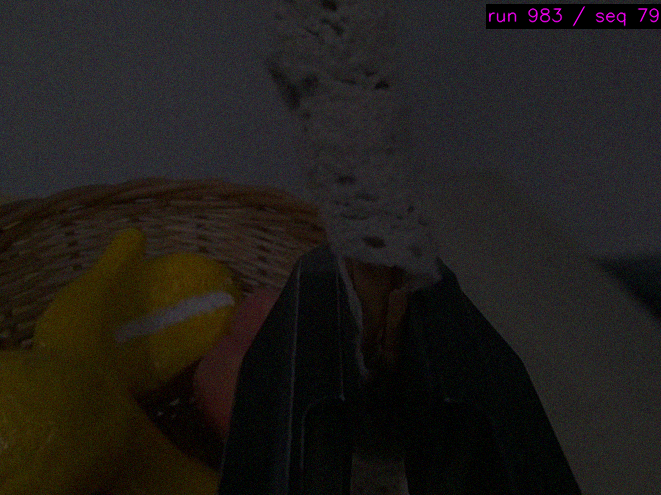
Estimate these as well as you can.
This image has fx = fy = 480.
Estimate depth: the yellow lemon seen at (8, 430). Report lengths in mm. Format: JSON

{"estimate_mm": 117}

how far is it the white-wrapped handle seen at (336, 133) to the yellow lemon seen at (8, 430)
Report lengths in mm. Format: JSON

{"estimate_mm": 117}

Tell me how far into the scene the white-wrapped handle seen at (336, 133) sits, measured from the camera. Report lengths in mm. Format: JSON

{"estimate_mm": 61}

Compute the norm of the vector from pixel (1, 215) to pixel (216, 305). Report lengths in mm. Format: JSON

{"estimate_mm": 107}

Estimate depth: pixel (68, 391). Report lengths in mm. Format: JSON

{"estimate_mm": 129}

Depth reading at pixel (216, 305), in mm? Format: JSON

{"estimate_mm": 220}

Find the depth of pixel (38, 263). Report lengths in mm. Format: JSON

{"estimate_mm": 218}

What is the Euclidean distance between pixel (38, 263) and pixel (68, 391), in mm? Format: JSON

{"estimate_mm": 115}

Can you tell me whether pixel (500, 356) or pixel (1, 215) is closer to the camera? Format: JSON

{"estimate": "pixel (500, 356)"}

